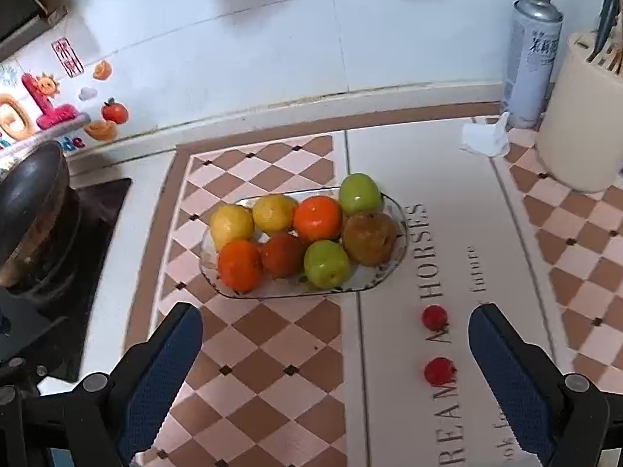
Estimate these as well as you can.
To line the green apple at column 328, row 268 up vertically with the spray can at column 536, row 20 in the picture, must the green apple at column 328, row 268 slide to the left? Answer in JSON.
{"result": "no"}
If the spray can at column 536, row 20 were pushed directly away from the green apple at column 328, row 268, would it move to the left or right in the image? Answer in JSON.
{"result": "right"}
